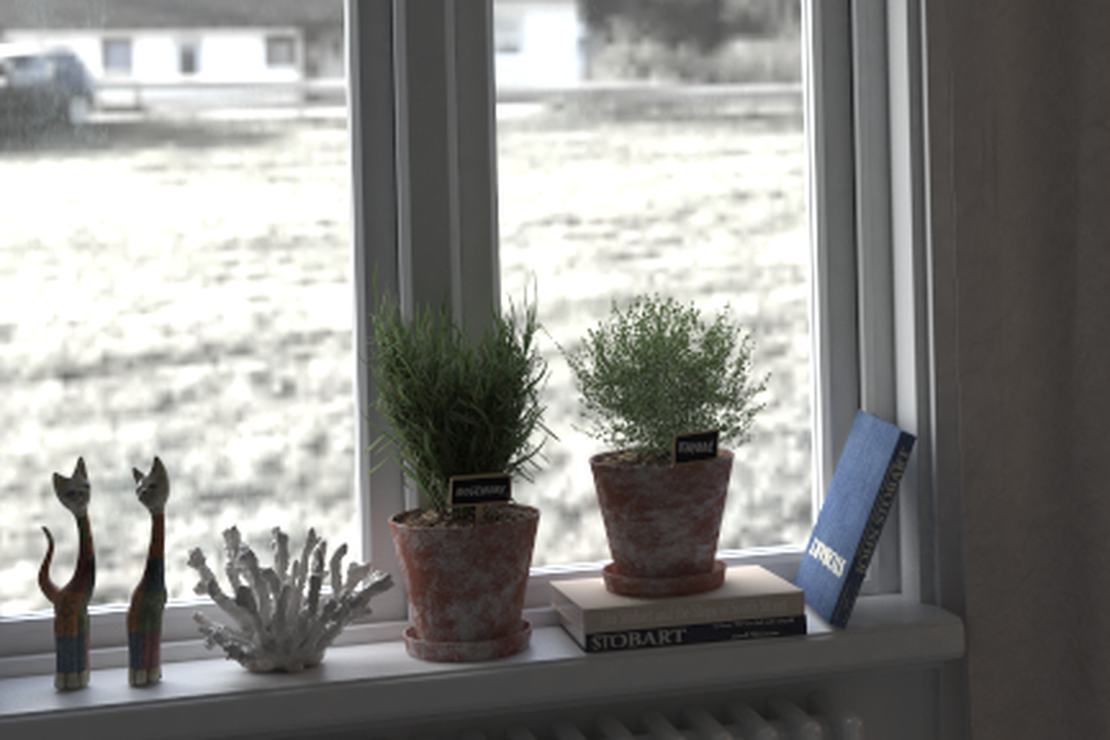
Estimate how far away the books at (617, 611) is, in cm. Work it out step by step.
Endpoints: (556, 607), (803, 594)
True size ~ 26.6 cm
Size in the image = sqrt((803 - 556)**2 + (607 - 594)**2) = 247 px
Focal length ~ 2280 px
Depth = focal length * true size / size in the image = 2280 * 26.6 / 247 = 245.5 cm
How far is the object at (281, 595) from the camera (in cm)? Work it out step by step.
Endpoints: (196, 586), (392, 586)
True size ~ 19.8 cm
Size in the image = 392 - 196 = 196 px
Depth = focal length * true size / size in the image = 2280 * 19.8 / 196 = 230.3 cm
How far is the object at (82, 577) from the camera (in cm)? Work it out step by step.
Endpoints: (77, 461), (77, 691)
True size ~ 22.7 cm
Size in the image = 691 - 461 = 230 px
Depth = focal length * true size / size in the image = 2280 * 22.7 / 230 = 225.0 cm
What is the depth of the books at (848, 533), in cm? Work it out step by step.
Endpoints: (890, 422), (816, 616)
True size ~ 22.9 cm
Size in the image = sqrt((890 - 816)**2 + (616 - 422)**2) = 208 px
Depth = focal length * true size / size in the image = 2280 * 22.9 / 208 = 251.0 cm
